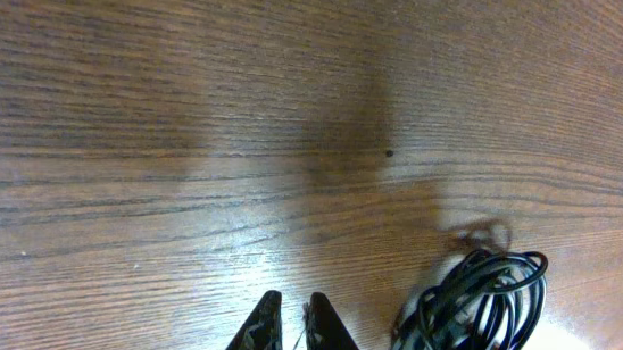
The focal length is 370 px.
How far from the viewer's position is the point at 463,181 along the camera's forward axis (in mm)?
172

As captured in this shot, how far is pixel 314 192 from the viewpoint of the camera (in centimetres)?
13.1

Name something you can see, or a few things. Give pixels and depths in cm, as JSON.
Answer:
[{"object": "coil", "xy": [473, 315], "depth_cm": 20.3}]

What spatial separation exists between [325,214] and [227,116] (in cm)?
5.5

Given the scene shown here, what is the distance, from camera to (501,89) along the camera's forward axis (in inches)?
6.21

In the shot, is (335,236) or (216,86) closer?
(216,86)

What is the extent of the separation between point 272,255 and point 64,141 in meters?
0.075

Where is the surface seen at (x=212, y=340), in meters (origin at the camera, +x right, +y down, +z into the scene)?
(-0.038, 0.063, 0.137)

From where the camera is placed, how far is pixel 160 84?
9.2cm

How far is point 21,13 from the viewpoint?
0.073m

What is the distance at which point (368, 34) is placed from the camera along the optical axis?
11.5cm

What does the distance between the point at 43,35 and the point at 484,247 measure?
21.6 centimetres

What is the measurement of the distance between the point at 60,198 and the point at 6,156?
15 mm

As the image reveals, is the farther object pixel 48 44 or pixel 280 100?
pixel 280 100

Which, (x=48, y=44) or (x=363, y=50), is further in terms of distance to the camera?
(x=363, y=50)

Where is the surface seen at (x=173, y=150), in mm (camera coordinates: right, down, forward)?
(-38, -7, 100)

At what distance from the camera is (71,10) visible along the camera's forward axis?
7.7 cm

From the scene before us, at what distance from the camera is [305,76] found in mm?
111
